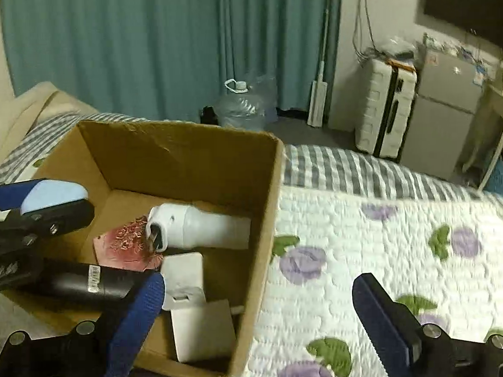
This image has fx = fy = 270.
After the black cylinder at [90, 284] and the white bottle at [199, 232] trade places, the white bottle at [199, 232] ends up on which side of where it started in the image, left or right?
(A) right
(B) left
(B) left
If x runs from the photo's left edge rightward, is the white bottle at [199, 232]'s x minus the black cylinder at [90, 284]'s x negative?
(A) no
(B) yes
(A) no
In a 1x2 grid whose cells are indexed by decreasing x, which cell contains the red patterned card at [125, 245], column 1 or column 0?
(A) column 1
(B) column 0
(A) column 1
